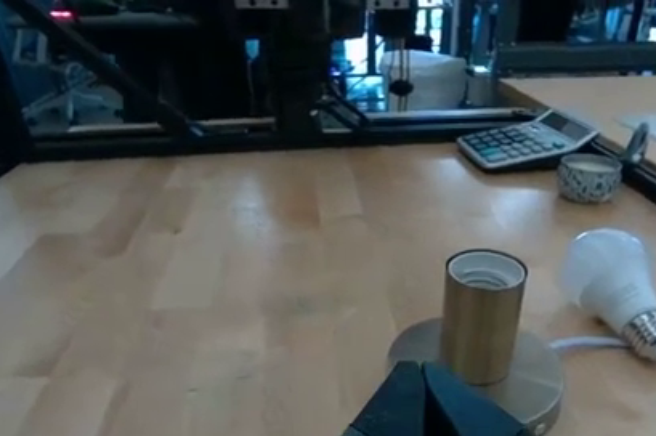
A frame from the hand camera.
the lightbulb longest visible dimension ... 3in
